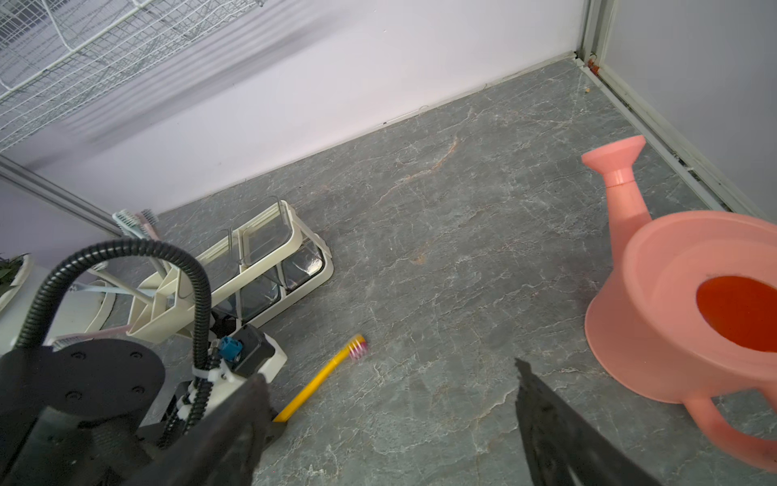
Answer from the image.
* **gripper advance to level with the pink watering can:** 0.062 m
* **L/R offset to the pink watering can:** 0.169 m right
